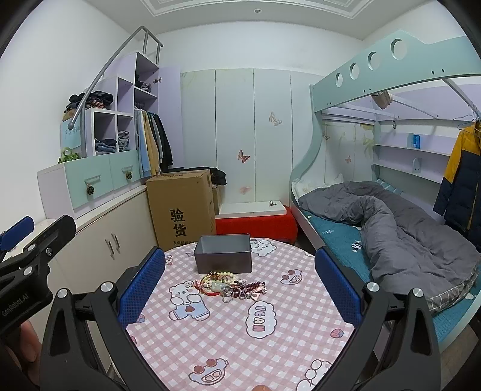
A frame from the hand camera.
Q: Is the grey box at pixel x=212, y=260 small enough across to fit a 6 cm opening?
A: No
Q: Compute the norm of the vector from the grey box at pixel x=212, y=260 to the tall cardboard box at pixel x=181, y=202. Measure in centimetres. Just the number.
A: 89.5
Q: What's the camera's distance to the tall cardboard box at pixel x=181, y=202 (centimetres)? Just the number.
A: 125.9
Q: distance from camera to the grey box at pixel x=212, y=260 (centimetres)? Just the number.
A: 44.1
